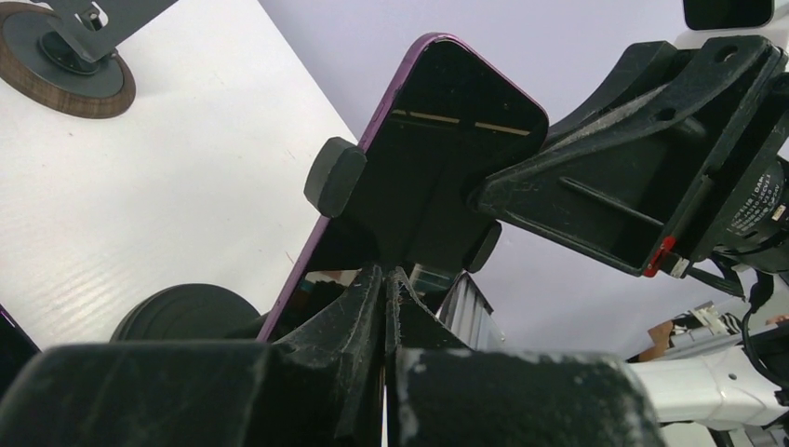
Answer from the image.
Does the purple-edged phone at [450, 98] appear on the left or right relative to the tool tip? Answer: Right.
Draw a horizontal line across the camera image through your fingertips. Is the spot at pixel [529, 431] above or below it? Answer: Below.
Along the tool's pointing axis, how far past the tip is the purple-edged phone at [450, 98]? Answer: 1.7 inches.
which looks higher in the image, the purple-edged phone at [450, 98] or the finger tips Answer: The purple-edged phone at [450, 98].
